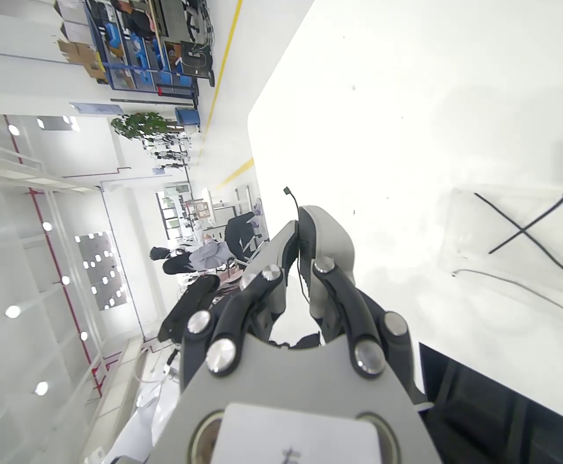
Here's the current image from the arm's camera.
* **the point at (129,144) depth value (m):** 5.32
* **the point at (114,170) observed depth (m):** 5.32
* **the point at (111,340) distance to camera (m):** 5.33
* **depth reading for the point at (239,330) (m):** 0.06
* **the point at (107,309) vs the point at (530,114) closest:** point at (530,114)
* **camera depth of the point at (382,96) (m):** 0.27
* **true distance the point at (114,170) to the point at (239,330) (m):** 7.36
